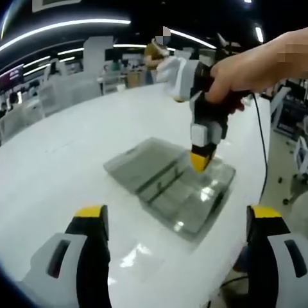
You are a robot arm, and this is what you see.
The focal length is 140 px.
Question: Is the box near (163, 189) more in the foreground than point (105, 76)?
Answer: Yes

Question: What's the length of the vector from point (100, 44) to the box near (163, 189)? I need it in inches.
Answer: 208.9 in

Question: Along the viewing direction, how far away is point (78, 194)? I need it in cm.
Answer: 26.5 cm

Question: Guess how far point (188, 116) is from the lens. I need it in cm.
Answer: 57.1 cm

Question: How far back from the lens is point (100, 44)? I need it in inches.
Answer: 131.7 in

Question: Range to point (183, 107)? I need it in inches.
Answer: 26.6 in

